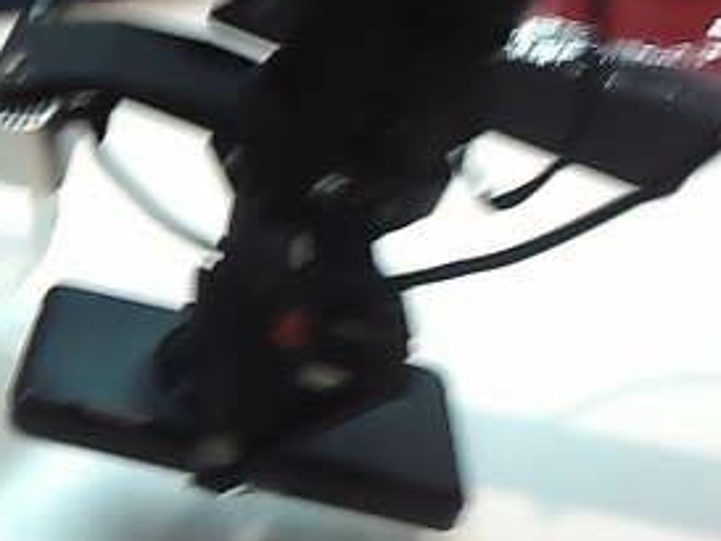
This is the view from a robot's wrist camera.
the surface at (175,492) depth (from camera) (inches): 16.5
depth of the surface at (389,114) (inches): 12.2
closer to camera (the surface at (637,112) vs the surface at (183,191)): surface at (183,191)
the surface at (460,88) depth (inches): 12.3
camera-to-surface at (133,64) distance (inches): 12.5
